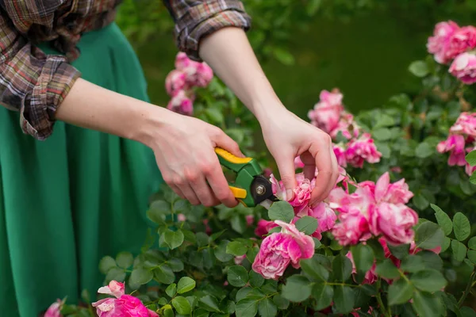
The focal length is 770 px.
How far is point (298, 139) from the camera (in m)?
0.951
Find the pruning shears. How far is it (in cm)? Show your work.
Location: (247, 180)
Edge pixels: (220, 147), (270, 206)
Size in pixels = √((270 - 220)² + (206 - 147)²) = 77 px
Real size ≈ 9.5 cm
Depth = focal length · real size / size in pixels = 770 · 9.5 / 77 = 95.0 cm
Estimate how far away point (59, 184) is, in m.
1.136
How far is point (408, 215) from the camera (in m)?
0.768
